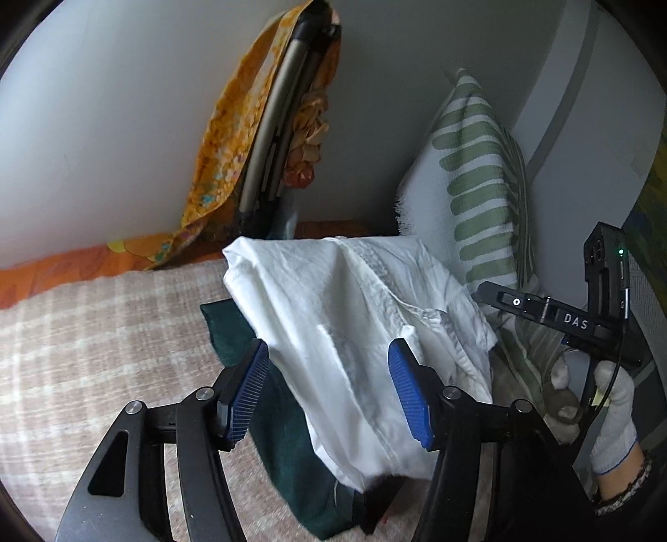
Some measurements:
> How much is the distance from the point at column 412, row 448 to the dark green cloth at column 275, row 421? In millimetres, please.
That's roughly 87 mm.
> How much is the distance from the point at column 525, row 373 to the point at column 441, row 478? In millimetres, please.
That's roughly 445 mm.
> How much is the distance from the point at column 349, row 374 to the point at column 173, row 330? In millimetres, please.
That's roughly 165 mm.
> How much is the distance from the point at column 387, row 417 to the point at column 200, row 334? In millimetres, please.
That's roughly 171 mm.
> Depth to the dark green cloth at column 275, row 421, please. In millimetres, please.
Roughly 145 mm from the viewpoint.
